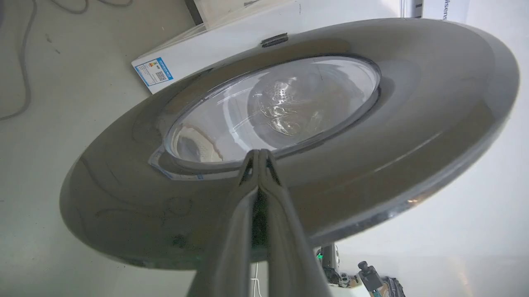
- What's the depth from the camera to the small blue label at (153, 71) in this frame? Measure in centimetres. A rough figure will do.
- 62 centimetres, roughly.
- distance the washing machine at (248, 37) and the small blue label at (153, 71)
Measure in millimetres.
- Best guess: 335 millimetres.
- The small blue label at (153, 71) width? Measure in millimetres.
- My estimate is 68 millimetres.
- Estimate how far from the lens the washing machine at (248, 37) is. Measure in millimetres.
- 483 millimetres, roughly.
